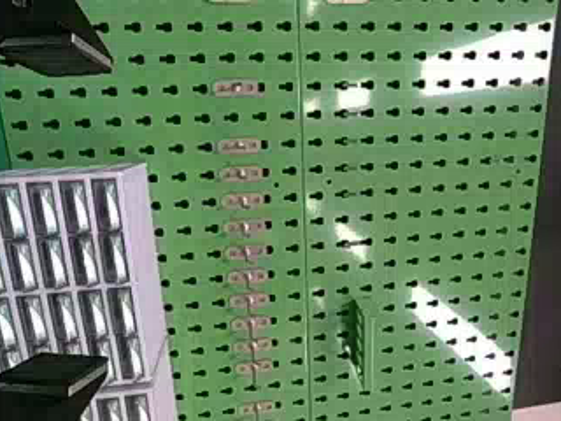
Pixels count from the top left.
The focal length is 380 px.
If I'm looking through this camera, how far away is the surface at x=344, y=179?
[A] 71.2 cm [B] 34.2 cm
A
Could you tell me how far apart the surface at x=71, y=99 and the surface at x=342, y=181 really are?
[A] 85.0 cm [B] 257.9 cm [C] 148.0 cm [D] 48.8 cm
D
Less than 40 cm between the lens and the surface at x=342, y=181?
[A] Yes [B] No
B
Need depth of the surface at x=256, y=220 from the camera.
[A] 70.8 cm [B] 228.5 cm [C] 127.2 cm [D] 39.4 cm
A
How far off is the surface at x=181, y=242 from whoever took this picture?
[A] 34.6 cm [B] 70.2 cm
B
How far away from the viewer does the surface at x=553, y=335 sit?
[A] 94.0 cm [B] 31.6 cm [C] 54.5 cm
A
